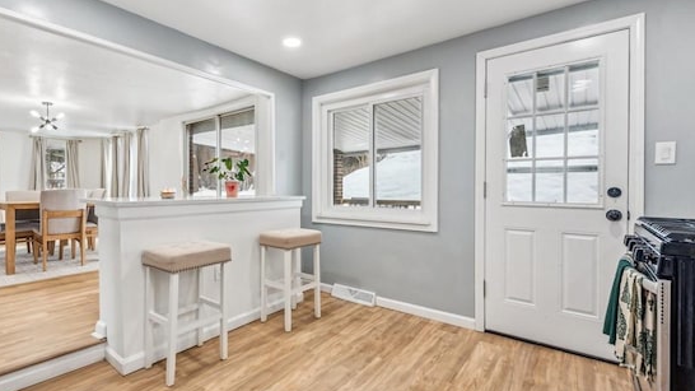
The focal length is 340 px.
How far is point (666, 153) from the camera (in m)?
1.972
